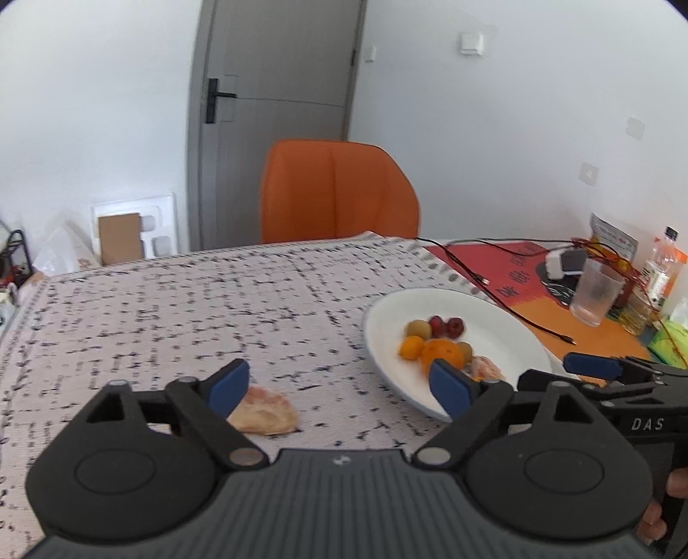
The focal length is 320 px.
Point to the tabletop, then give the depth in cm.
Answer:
[172,310], 33.6 cm

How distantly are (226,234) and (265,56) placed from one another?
98.3 centimetres

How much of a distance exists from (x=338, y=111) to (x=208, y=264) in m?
1.51

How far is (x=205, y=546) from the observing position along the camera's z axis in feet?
0.11

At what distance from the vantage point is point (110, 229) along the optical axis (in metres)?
1.28

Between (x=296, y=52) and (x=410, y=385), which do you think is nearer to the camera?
(x=410, y=385)

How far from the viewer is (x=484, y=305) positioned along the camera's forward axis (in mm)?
368

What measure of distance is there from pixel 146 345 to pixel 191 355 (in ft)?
0.18

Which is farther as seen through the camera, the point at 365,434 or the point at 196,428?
the point at 365,434

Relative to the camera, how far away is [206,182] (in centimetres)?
147.2

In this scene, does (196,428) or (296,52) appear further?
(296,52)

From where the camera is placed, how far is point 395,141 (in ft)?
4.41

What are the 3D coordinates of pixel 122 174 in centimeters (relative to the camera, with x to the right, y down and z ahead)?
(-108.0, -55.6, 123.8)

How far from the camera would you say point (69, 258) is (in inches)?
43.06

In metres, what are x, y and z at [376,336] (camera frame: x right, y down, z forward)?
(0.034, 0.048, 0.303)

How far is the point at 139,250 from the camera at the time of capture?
1.40 metres

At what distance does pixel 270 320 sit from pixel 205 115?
4.660 ft

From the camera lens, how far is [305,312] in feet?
1.20
